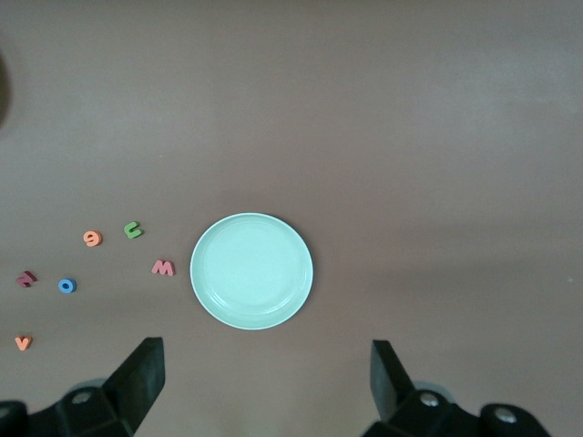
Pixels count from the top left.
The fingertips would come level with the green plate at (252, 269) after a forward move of 42.0 cm.
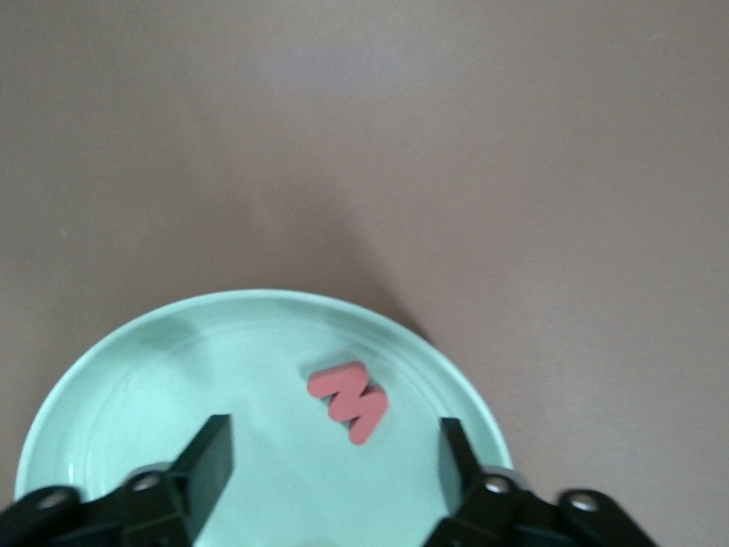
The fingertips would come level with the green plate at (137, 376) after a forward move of 1.4 cm.
